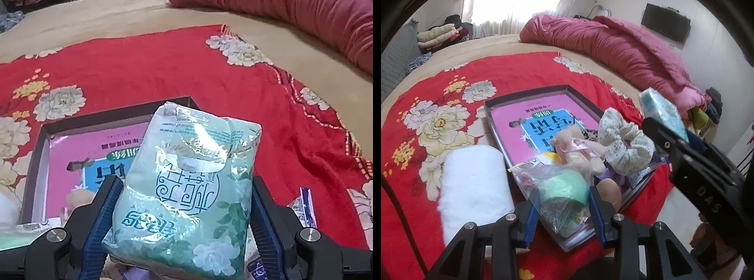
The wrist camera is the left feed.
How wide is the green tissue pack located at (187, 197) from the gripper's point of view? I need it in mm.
About 49 millimeters
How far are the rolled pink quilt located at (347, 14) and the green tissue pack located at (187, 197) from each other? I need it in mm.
About 616 millimeters
